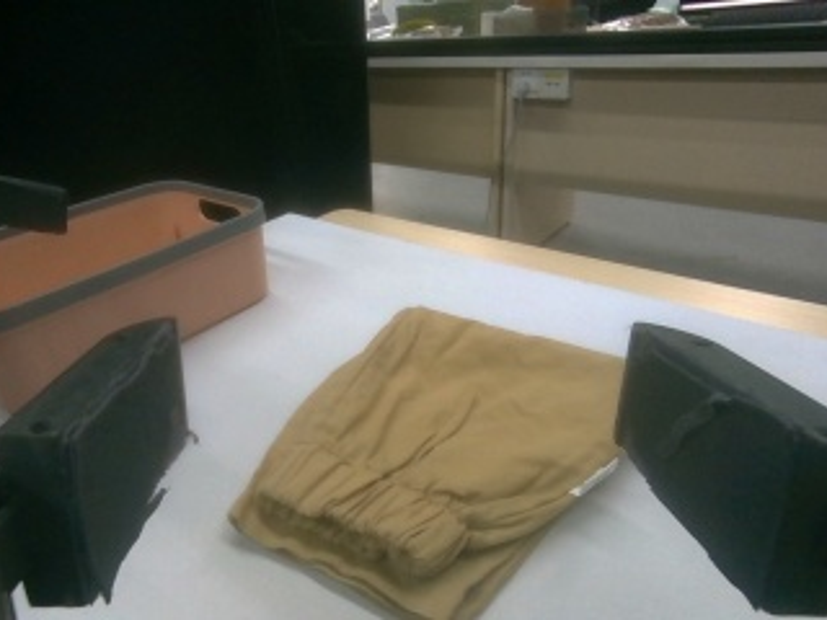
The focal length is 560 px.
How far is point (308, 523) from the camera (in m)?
0.278
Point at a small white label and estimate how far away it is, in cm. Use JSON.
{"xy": [608, 468], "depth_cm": 28.3}
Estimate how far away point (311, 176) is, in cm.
152.9
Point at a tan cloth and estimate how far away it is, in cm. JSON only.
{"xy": [430, 458], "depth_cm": 30.5}
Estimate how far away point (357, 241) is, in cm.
64.1
